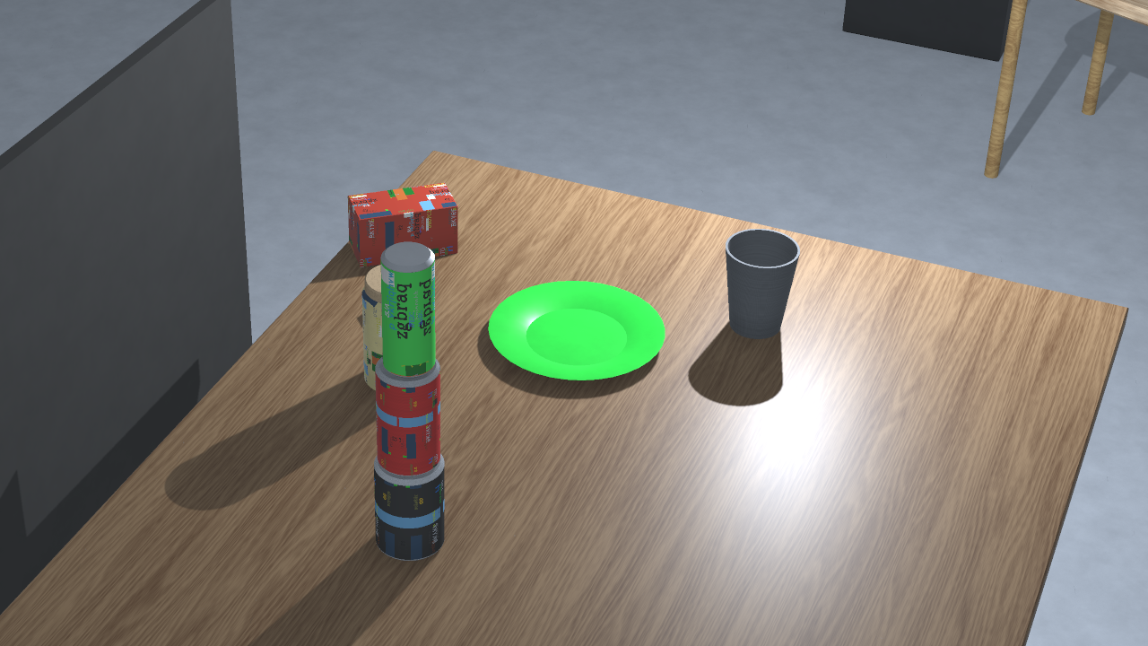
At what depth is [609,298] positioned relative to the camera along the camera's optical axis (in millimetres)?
2651

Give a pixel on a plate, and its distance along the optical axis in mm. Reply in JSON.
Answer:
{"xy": [577, 330], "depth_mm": 2601}

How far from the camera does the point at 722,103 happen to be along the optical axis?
4.438 metres

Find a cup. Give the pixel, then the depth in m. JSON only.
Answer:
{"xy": [759, 280], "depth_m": 2.545}

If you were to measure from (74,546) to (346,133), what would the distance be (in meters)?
2.135

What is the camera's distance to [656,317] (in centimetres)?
261.2

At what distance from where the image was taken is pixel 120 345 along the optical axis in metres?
2.915

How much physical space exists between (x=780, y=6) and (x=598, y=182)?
936 millimetres

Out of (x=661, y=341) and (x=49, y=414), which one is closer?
(x=661, y=341)

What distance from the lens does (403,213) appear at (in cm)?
268.8

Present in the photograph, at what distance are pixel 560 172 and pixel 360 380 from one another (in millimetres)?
1723

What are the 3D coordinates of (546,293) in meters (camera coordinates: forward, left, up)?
(2.653, 0.035, 0.037)

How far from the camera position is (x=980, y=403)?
251.0 cm

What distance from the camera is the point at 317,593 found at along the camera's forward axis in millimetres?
2187

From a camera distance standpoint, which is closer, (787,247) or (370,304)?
(370,304)

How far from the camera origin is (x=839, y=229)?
4028mm

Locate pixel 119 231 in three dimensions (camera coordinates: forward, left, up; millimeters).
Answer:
(2839, 615, 123)

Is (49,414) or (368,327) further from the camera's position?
(49,414)

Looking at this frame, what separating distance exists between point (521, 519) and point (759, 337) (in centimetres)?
46.5
